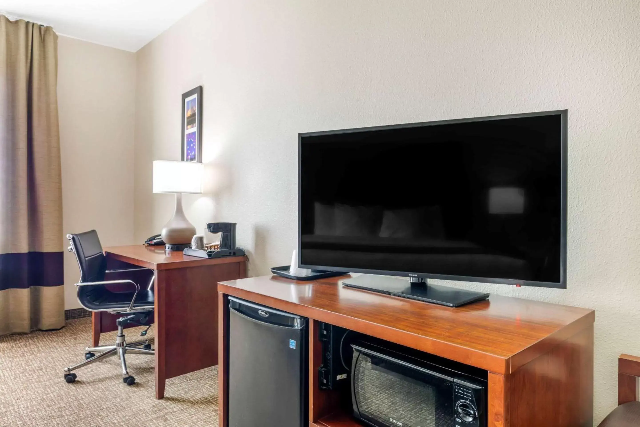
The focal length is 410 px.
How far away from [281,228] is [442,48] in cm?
129

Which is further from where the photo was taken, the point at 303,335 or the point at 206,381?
the point at 206,381

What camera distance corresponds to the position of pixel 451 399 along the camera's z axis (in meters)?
1.02

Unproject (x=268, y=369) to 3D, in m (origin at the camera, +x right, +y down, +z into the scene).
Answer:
(-0.19, 0.57, 1.47)

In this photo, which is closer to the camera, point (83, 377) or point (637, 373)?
point (637, 373)

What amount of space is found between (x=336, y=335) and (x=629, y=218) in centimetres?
96

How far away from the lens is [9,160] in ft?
10.9

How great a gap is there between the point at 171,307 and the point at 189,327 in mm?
179

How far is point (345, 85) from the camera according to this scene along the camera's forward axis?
204cm

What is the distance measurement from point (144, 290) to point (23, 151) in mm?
1638

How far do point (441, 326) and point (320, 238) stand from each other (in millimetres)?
714

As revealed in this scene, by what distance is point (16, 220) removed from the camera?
334 cm

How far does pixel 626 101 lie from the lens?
1.22 metres

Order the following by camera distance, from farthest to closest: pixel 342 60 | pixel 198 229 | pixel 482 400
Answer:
pixel 198 229, pixel 342 60, pixel 482 400

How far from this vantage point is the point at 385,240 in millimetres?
1504

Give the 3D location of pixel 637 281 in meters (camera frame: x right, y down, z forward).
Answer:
(0.94, 0.20, 1.21)

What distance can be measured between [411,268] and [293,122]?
4.02 feet

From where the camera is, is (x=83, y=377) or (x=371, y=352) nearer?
(x=371, y=352)

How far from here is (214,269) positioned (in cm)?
252

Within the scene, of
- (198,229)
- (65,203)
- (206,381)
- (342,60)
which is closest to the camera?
(342,60)

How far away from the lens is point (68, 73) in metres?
3.76

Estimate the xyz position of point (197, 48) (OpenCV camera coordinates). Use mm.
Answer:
(-953, -1286, 3172)

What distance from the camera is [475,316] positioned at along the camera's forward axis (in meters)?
1.18
